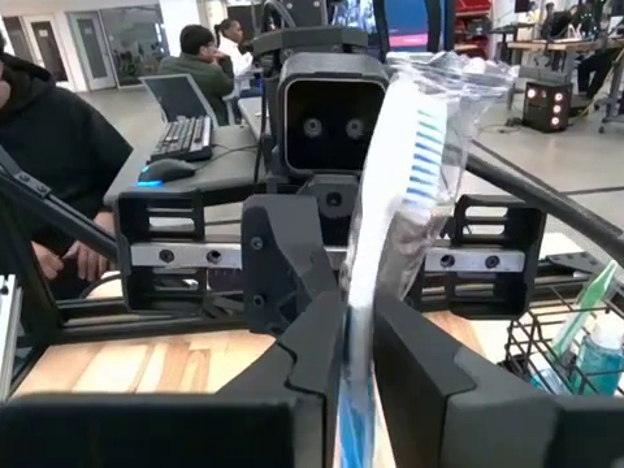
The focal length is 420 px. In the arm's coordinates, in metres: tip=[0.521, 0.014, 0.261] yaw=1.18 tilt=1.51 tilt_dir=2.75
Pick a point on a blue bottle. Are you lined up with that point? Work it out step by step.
Blue bottle: at (603, 356)
Going straight down, the gripper lands at: (357, 305)
Error right in the image ≈ 0.213 m
Error up in the image ≈ 0.182 m (as if seen from straight overhead; perspective puts the point's pixel below the landing spot)
Image right, in the arm's axes = (cos(yaw), sin(yaw)) = (cos(1.18), sin(1.18)) = (0.381, 0.925)
Image up, in the arm's axes = (-sin(yaw), cos(yaw)) = (-0.925, 0.381)
Move = error right × image right + error up × image up = 0.213 × (0.381, 0.925) + 0.182 × (-0.925, 0.381) = (-0.087, 0.266) m
Goal = tip + move = (0.521, 0.014) + (-0.087, 0.266) = (0.434, 0.280) m
Distance to move = √((-0.087)² + 0.266²) = 0.280 m
Lined up (within 0.02 m)? 0.280 ≥ 0.02, so no
